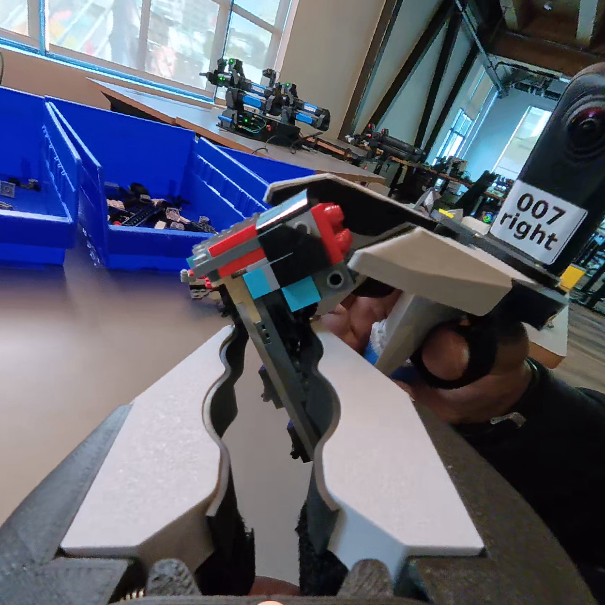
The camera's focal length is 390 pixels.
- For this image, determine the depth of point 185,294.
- Its depth is about 418 millimetres.
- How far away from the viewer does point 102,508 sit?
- The depth is 61 millimetres.
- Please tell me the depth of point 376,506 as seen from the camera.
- Point 376,506 sits about 66 millimetres away.
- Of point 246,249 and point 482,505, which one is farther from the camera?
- Point 246,249 is the more distant one.
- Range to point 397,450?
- Around 79 millimetres.
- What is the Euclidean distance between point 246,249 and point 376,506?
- My estimate is 77 millimetres.
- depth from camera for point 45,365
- Its depth is about 259 millimetres.
